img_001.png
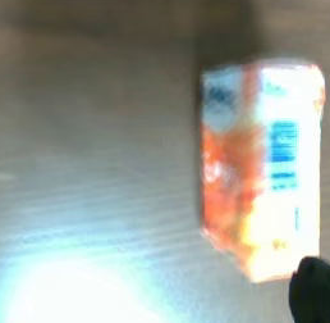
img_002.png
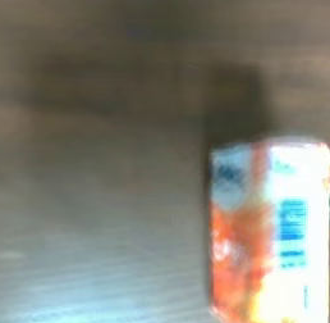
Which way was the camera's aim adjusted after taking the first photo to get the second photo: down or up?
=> Up.
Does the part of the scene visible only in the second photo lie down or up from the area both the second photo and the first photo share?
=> Up.
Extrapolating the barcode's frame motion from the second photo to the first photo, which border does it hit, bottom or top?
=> Top.
